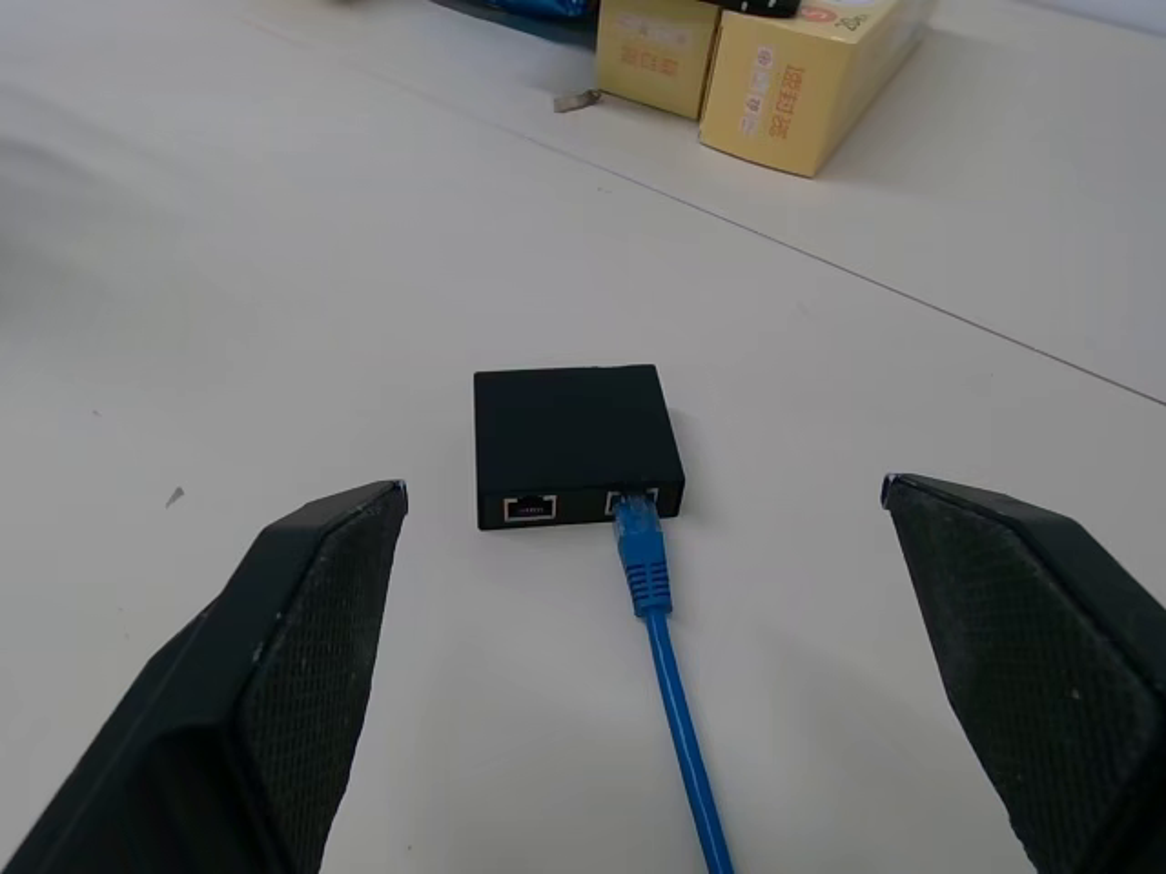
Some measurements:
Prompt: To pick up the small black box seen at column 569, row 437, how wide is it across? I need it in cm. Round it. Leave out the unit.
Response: 6

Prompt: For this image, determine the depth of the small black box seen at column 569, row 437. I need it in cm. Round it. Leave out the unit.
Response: 20

